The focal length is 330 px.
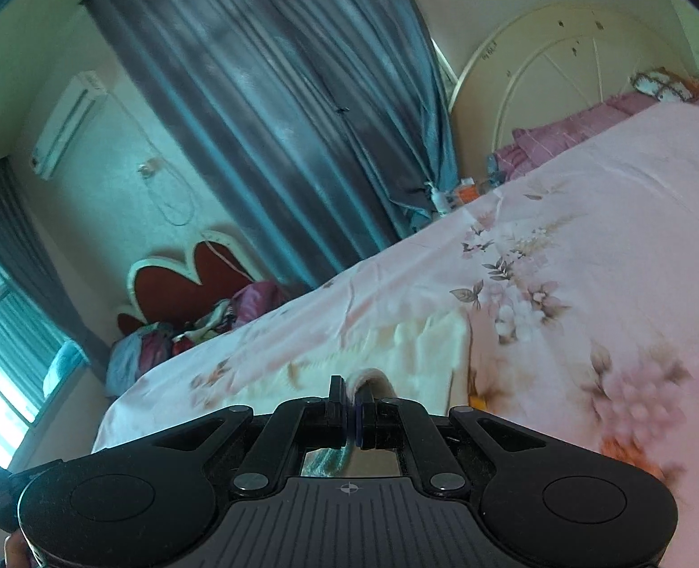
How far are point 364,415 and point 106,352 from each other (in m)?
2.785

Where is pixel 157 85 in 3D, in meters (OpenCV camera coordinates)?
(-1.029, -1.092, 1.351)

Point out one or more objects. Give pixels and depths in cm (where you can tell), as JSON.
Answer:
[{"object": "red heart-shaped chair", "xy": [201, 272], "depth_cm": 196.5}, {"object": "air conditioner", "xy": [67, 124]}, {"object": "sheet", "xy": [596, 227], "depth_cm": 35.4}]

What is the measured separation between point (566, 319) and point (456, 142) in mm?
1415

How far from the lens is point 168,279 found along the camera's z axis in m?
2.010

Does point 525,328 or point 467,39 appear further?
point 467,39

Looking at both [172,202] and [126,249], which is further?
[126,249]

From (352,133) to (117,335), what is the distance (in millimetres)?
2323

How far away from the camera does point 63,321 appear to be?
1.826 meters

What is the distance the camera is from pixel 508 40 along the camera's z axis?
1.171 m

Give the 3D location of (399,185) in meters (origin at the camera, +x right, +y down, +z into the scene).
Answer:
(0.245, -0.491, 1.606)

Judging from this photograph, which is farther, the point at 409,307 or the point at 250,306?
the point at 250,306

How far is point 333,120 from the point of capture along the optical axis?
1449 millimetres

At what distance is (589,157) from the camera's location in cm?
47.6

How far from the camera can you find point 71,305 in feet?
6.387

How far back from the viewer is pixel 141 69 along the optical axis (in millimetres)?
1297

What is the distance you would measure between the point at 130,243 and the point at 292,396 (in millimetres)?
2129

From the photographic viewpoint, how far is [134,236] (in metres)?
1.935
